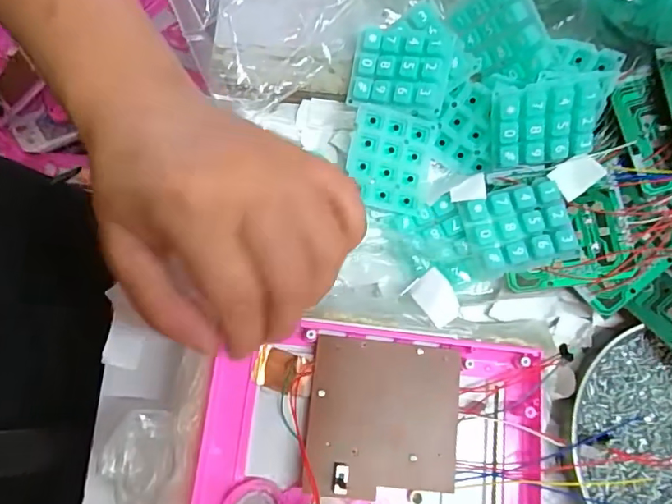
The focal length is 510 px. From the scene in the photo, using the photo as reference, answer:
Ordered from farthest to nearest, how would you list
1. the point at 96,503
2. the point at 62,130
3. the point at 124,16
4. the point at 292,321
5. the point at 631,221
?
the point at 62,130, the point at 631,221, the point at 96,503, the point at 124,16, the point at 292,321

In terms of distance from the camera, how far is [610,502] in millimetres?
271

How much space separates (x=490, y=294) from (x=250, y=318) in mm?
158

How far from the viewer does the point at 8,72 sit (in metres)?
0.860

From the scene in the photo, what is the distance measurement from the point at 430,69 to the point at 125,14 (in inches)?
6.40

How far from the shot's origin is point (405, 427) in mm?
250

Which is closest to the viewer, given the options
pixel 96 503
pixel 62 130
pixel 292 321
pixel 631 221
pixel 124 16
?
pixel 292 321

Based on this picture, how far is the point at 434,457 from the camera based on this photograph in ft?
0.812

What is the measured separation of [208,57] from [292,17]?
59 mm

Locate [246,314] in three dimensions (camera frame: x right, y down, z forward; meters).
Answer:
(-0.035, 0.025, 0.201)

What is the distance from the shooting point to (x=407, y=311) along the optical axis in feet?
0.885

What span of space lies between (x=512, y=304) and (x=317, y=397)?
129 millimetres

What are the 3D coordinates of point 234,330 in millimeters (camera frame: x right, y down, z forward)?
(-41, 31, 204)

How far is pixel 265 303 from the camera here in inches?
7.93

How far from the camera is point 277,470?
0.249 m

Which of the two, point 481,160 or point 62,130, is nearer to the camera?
point 481,160

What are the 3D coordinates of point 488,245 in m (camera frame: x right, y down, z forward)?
(0.088, -0.004, 0.294)

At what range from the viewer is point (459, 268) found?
0.298 metres

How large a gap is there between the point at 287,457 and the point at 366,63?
0.225m

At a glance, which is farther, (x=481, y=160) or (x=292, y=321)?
(x=481, y=160)

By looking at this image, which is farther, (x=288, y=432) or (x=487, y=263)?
(x=487, y=263)

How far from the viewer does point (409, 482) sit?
0.797 ft

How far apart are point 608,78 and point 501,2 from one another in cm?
7.5
